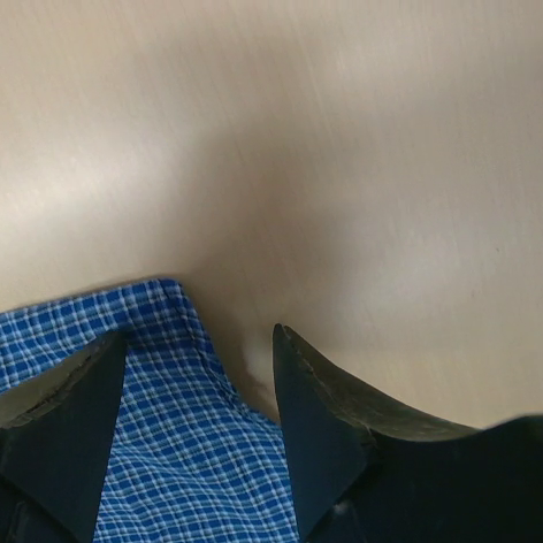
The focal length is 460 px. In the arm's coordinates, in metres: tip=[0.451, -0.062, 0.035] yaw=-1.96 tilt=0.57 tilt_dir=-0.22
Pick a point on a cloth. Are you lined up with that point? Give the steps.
Cloth: at (197, 482)
Going straight down, the gripper lands at: (200, 330)
Gap right in the picture: about -0.004 m
Gap up in the picture: about -0.067 m
Picture right, in the arm's axes = (cos(yaw), sin(yaw)) = (cos(-1.96), sin(-1.96)) = (-0.379, -0.925)
Picture up, in the arm's axes = (-sin(yaw), cos(yaw)) = (0.925, -0.379)
Move = gap right * picture right + gap up * picture up = -0.004 * (-0.379, -0.925) + (-0.067) * (0.925, -0.379) = (-0.060, 0.029) m
Target = tip + move = (0.451, -0.062) + (-0.060, 0.029) = (0.391, -0.033) m
Length of the move = sqrt((-0.060)^2 + 0.029^2) = 0.067 m
Lined up (within 0.02 m)? 0.067 >= 0.02, so no
